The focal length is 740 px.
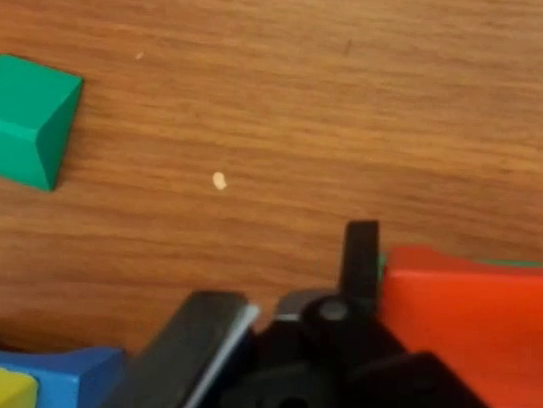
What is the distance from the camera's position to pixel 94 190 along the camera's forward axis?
0.872 feet

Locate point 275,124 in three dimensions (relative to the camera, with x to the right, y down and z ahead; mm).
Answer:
(1, -26, 247)

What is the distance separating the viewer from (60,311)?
274 millimetres

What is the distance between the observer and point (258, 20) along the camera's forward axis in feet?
0.802

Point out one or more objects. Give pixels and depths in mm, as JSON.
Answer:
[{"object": "orange-red rectangular block", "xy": [528, 349], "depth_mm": 160}]

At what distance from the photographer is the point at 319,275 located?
0.248 metres

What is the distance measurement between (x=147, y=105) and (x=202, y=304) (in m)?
0.147

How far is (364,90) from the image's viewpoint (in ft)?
0.780

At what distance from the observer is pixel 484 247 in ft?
0.764

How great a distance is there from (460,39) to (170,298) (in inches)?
5.14

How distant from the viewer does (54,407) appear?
23.8 centimetres

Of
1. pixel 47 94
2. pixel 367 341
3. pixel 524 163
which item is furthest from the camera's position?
pixel 47 94

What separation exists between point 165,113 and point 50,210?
5.3cm

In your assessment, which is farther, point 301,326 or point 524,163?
point 524,163

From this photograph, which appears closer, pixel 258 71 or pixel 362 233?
pixel 362 233

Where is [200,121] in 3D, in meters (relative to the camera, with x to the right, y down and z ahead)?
(-0.023, -0.028, 0.253)

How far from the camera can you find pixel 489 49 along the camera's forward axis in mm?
226

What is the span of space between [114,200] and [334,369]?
0.169 meters
